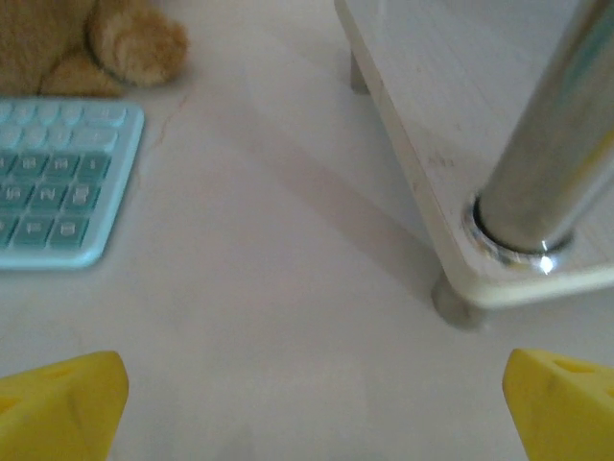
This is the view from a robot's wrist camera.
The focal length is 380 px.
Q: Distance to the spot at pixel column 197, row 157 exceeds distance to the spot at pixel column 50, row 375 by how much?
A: approx. 147 millimeters
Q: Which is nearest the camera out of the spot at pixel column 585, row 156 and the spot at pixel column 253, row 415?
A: the spot at pixel column 585, row 156
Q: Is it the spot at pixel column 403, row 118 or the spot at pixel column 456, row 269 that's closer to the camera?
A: the spot at pixel column 456, row 269
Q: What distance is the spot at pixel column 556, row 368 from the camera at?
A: approx. 78 millimeters
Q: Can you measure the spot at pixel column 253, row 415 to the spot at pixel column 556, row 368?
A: approx. 109 millimeters
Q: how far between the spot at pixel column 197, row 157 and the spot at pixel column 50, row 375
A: approx. 165 millimeters
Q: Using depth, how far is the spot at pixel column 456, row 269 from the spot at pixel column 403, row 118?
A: approx. 59 millimeters
